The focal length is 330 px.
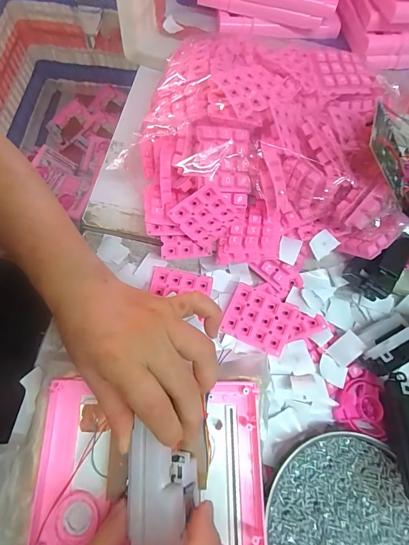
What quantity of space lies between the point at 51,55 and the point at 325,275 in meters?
1.27

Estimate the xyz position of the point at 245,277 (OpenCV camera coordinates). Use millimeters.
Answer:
(41, 3, 345)

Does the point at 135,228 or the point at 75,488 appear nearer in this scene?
the point at 75,488

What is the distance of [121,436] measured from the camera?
23.8 centimetres

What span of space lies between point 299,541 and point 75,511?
0.562 ft

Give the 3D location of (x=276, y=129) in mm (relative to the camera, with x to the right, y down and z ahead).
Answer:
(62, -128, 283)

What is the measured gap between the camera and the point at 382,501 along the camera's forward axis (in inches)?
11.65

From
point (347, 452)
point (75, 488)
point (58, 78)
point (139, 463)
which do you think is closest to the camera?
point (139, 463)

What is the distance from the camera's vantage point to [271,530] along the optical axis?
282 millimetres

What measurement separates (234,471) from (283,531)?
0.197ft

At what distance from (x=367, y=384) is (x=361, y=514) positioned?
9.7cm

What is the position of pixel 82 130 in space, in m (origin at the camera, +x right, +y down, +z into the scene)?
(-0.449, -0.526, 1.130)

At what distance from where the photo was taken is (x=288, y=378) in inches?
12.31

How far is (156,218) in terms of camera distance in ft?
1.00

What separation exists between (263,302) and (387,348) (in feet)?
0.36

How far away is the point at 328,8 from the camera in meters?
0.39

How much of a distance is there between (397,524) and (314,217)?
0.850 feet

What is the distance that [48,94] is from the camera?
118.9 centimetres

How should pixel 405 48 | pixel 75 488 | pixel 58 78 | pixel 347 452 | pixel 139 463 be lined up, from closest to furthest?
pixel 139 463, pixel 75 488, pixel 347 452, pixel 405 48, pixel 58 78

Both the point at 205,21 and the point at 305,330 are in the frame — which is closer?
the point at 305,330

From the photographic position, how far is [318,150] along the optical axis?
0.29m

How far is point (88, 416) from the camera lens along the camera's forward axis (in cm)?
27.2

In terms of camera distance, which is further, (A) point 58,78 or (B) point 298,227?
(A) point 58,78
